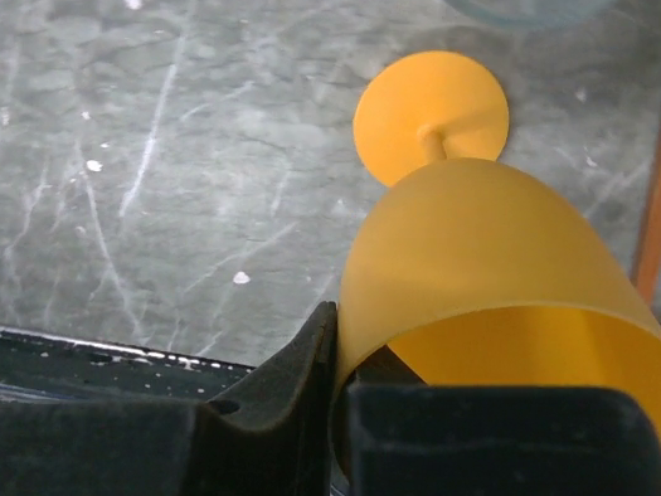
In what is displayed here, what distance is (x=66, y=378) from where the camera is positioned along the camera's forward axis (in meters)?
0.384

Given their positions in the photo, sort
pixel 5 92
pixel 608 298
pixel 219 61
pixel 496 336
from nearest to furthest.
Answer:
pixel 608 298
pixel 496 336
pixel 219 61
pixel 5 92

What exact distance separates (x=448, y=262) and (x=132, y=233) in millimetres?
259

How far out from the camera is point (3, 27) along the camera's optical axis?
0.263m

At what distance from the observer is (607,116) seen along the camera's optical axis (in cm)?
23.5

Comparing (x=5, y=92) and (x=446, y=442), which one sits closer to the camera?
(x=446, y=442)

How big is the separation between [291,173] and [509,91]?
121 millimetres

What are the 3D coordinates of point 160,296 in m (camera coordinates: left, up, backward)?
(0.111, -0.032, -0.334)

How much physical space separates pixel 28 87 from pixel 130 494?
0.306 m

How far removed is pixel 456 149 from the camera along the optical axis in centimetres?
24.2

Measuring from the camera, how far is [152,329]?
349 millimetres

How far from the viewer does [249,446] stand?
3.2cm

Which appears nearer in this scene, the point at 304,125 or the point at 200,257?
the point at 304,125

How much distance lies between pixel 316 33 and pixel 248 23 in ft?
0.109

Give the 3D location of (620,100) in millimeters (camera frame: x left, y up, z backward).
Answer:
(-141, 72, -230)

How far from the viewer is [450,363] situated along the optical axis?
14.7 centimetres

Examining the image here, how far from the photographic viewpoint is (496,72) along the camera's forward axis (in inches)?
9.22

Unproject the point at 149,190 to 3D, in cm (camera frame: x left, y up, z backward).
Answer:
(10.5, 3.3, -29.6)

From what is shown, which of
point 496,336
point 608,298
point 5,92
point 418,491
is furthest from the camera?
point 5,92

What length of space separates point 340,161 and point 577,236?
0.176 meters

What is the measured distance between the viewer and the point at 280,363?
9.7 cm

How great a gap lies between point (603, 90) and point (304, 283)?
0.195 m

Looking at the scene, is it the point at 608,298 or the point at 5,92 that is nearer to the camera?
the point at 608,298
